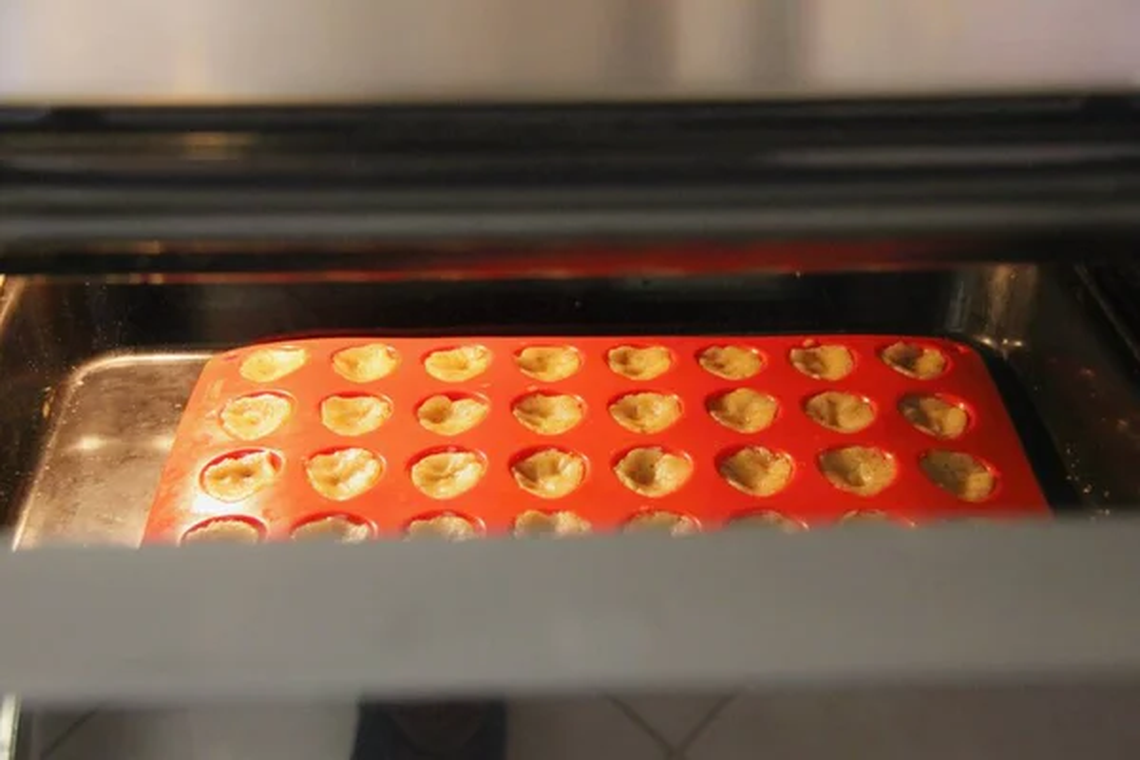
Question: Can you measure the mini muffin cavity near (652, 472) to the red silicone mold near (586, 441)? (Unit: centimetres)
Answer: approx. 2.9 centimeters

Question: From where this photo was taken, how far away is the mold cavity near (225, 531)? (Unit: centimetres)
Answer: approx. 72.9 centimeters

Question: Quick check: how far is the mold cavity near (225, 531) from point (137, 513)? (Unit: centimetres)
Answer: approx. 4.7 centimeters

